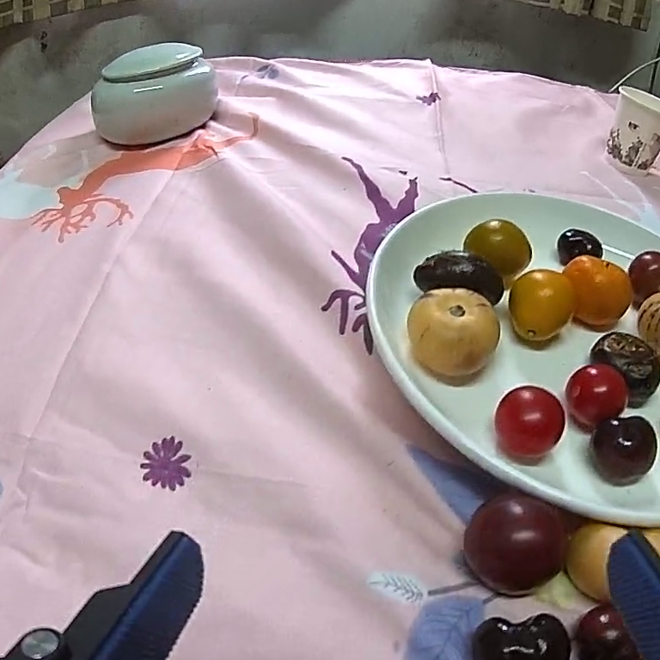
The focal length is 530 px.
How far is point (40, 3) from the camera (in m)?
0.694
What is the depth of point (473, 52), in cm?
102.7
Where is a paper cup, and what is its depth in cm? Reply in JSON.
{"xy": [644, 123], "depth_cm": 44.6}
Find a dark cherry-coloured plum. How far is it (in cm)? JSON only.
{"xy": [520, 658], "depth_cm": 16.3}
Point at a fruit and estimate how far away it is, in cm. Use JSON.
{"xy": [453, 324], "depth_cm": 24.8}
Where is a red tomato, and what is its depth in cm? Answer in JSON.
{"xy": [529, 418], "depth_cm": 22.4}
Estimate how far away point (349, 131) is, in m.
0.479
